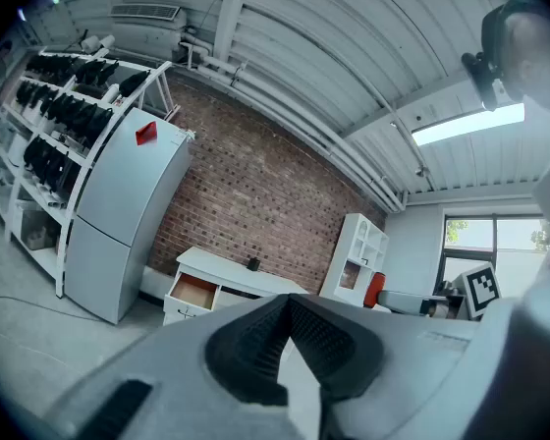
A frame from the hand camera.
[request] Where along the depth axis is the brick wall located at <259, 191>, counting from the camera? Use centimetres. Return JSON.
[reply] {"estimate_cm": 170.2}
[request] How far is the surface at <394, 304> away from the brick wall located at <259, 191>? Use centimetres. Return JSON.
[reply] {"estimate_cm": 164.4}
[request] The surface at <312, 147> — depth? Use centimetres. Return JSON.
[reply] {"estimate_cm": 199.3}
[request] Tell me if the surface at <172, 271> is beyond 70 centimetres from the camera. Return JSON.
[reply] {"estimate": true}
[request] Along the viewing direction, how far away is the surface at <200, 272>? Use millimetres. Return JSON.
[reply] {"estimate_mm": 926}
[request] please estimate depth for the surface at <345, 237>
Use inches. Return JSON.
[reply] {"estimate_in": 77.0}
